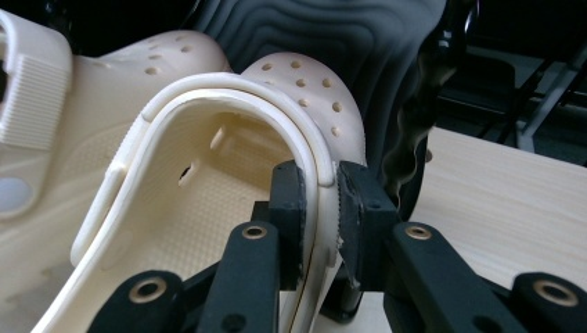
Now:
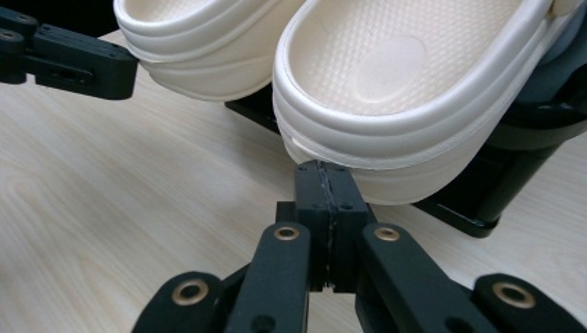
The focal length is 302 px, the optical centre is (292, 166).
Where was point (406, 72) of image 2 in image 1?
hidden
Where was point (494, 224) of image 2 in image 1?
[354, 312]
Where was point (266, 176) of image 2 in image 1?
hidden
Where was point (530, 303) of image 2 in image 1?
on the gripper
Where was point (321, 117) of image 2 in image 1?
hidden
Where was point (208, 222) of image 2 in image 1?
out of view
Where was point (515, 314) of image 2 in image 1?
on the gripper
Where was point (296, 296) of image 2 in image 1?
on the gripper
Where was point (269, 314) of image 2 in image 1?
on the gripper
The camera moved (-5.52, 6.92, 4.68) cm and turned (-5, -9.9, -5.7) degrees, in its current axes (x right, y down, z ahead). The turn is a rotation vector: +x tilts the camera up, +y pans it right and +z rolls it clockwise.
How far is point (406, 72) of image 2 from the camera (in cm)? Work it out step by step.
Same point in image 1: hidden, so can't triangulate
Depth ≈ 13.9 cm
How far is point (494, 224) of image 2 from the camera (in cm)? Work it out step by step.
Same point in image 1: (354, 312)
Lens distortion: small
With the camera's turn undone = (354, 312) rotated by (5, 9.9, 5.7) degrees = (393, 295)
Parallax in x = 393 − 494 = -101 px
Pixels from centre = 393 − 292 = 101 px
Depth = (focal length × move right − pixels from centre × move ahead) / parallax = (302 × (-5.52) − 101 × 4.68) / (-101) = (-1667.04 − 472.68) / (-101) = -2139.72 / (-101) = 21.2 cm
